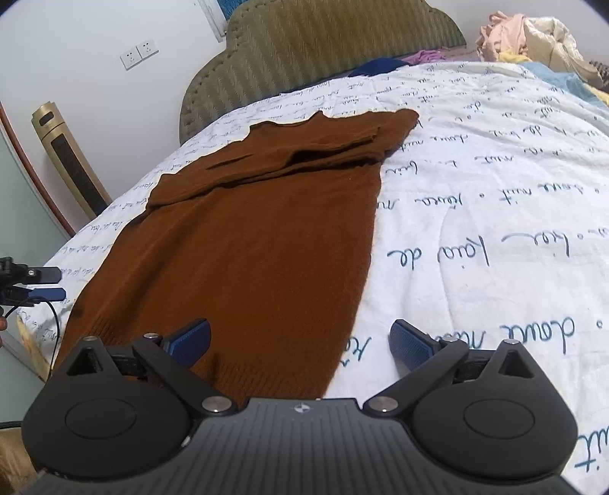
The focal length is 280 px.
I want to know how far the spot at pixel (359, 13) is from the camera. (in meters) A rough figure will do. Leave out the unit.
1.14
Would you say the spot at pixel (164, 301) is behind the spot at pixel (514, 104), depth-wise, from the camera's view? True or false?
False.
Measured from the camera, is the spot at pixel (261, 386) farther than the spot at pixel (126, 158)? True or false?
False.
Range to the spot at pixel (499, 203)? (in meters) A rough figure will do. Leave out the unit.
0.18
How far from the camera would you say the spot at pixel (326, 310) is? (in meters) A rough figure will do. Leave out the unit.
0.17
